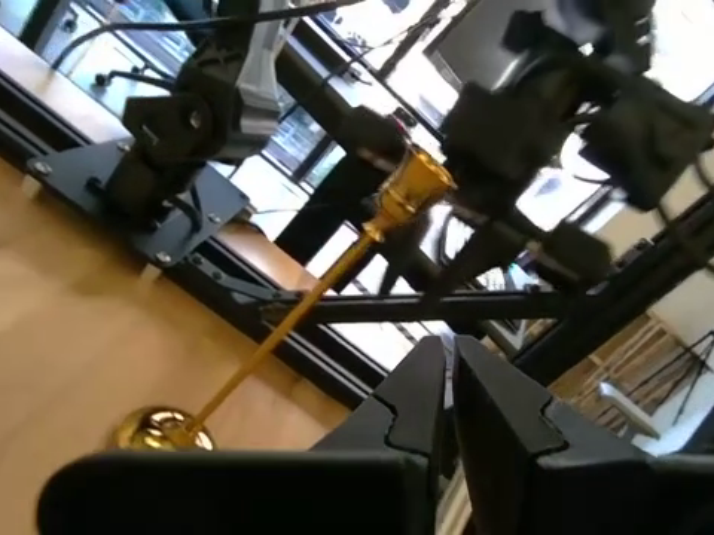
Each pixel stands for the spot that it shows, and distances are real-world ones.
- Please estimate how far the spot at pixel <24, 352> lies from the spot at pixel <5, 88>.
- 270 mm
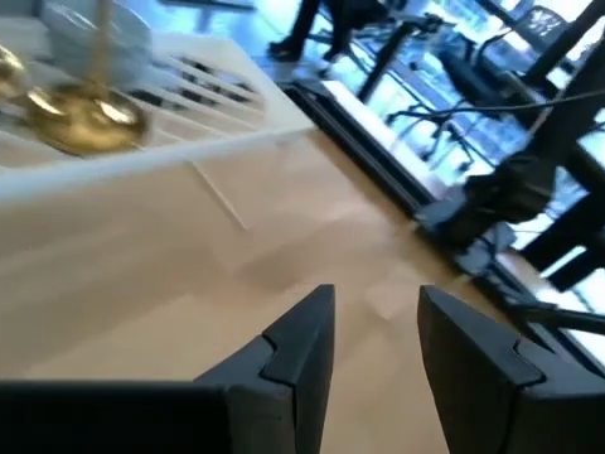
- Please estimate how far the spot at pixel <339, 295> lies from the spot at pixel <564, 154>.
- 331 mm
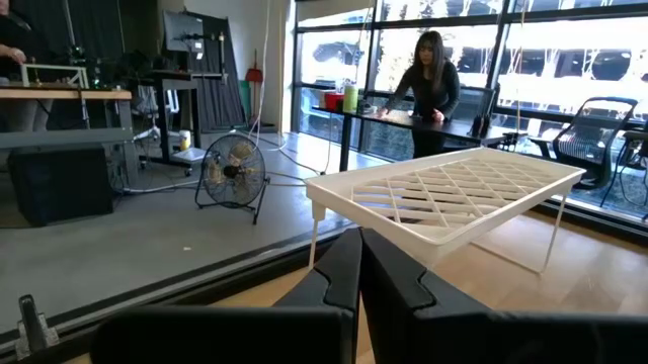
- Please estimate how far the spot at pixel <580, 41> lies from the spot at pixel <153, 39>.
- 4546 mm
